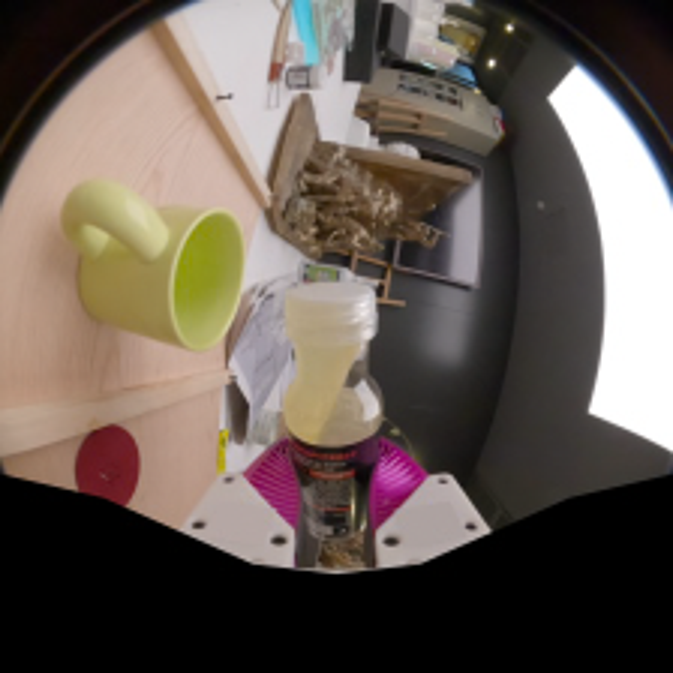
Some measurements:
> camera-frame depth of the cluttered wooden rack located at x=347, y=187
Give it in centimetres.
42.2 centimetres.
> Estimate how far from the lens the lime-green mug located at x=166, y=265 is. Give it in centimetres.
8.6 centimetres.
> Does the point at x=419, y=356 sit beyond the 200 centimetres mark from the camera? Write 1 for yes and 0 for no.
1
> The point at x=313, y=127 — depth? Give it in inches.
16.2 inches.
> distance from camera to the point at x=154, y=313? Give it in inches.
3.7 inches.
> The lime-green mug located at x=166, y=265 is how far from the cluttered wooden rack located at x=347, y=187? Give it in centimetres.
42.1 centimetres.
